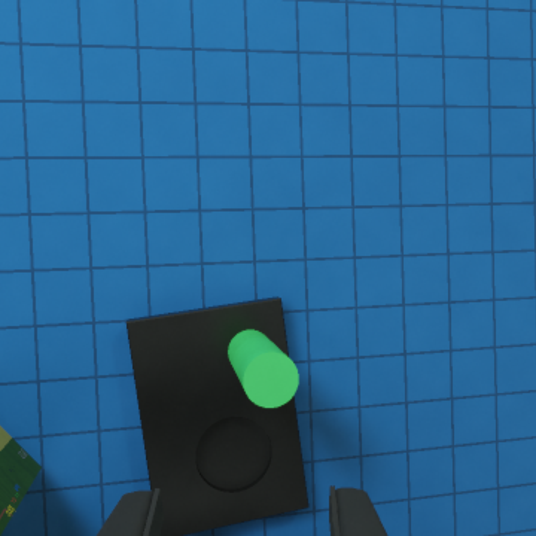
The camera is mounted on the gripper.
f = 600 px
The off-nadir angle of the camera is 9°.
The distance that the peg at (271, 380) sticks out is 2 inches.
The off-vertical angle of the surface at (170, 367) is 90°.
